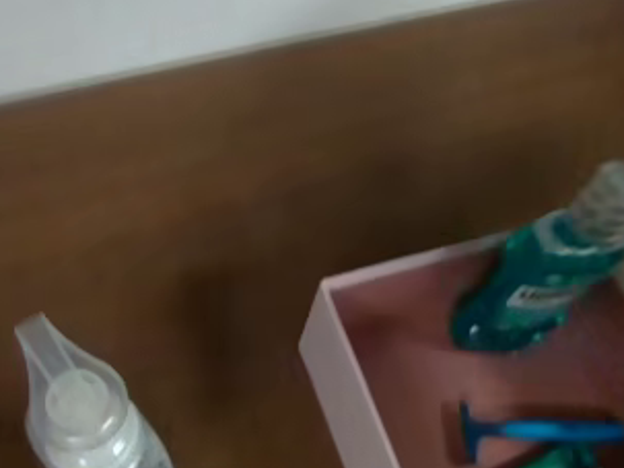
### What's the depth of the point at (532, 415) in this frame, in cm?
45.0 cm

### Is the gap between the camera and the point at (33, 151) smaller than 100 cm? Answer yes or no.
yes

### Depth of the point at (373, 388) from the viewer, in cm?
44.3 cm

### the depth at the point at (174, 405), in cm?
42.1 cm

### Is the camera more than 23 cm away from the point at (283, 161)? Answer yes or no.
yes

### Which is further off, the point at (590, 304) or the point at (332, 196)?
the point at (332, 196)

